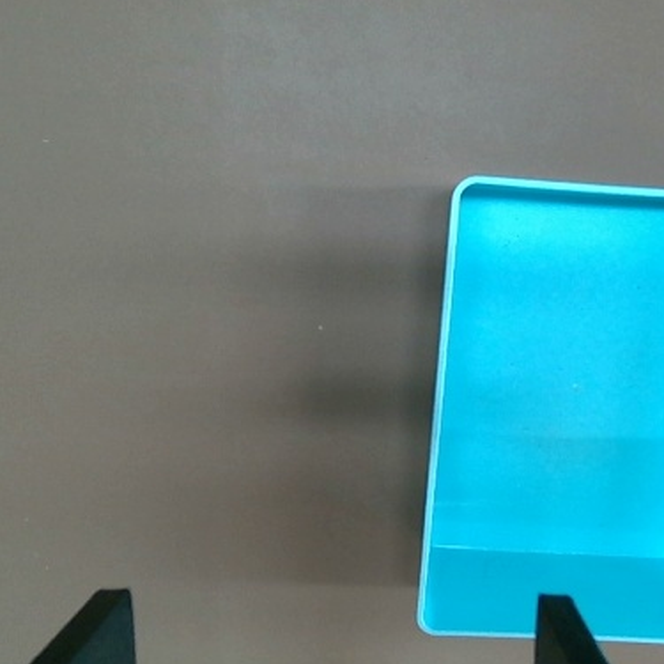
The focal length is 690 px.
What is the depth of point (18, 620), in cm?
60.4
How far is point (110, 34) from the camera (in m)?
0.468
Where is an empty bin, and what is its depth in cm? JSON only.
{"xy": [597, 606], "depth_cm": 52.4}
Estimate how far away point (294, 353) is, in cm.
53.4
